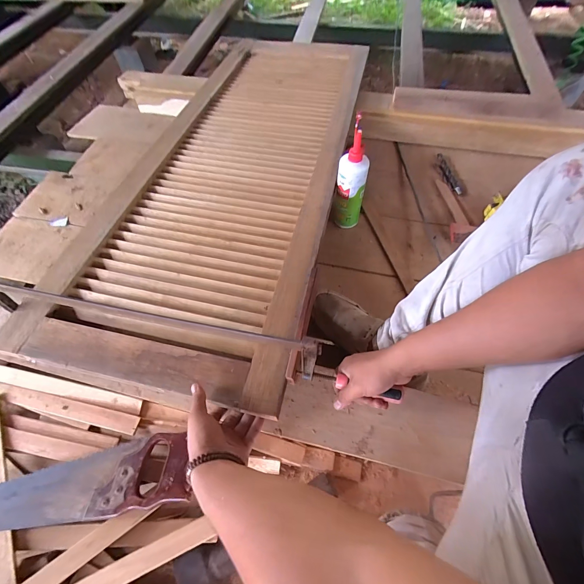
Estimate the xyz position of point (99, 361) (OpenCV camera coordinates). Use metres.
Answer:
(-0.311, 0.113, 0.487)

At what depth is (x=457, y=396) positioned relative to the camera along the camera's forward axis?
1.854 feet

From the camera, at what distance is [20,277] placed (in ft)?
2.50

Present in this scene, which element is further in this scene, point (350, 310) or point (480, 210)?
point (480, 210)

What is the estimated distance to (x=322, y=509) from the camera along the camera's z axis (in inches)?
9.03

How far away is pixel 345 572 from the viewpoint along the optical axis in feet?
0.59

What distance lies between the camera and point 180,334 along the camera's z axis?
534mm

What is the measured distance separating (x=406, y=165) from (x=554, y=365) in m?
0.77

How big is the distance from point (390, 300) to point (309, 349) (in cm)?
36.9

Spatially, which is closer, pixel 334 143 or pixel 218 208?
pixel 218 208

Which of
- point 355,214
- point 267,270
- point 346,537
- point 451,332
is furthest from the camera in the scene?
point 355,214

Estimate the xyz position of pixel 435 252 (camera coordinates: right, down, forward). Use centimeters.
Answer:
(35.7, -9.8, 74.2)

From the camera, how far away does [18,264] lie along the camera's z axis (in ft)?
2.53

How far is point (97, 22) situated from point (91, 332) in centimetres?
234.7

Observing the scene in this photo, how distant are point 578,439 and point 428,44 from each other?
2.05 metres

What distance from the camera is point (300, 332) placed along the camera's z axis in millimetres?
477

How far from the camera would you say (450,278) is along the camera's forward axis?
0.46 meters

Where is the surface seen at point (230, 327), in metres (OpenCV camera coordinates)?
(-0.109, 0.063, 0.529)

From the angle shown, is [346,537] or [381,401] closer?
[346,537]

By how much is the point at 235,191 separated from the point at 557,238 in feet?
2.00

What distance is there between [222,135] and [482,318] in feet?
2.67

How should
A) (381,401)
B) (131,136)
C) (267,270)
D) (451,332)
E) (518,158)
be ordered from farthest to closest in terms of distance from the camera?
(131,136) → (518,158) → (267,270) → (381,401) → (451,332)

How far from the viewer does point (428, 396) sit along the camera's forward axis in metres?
0.49
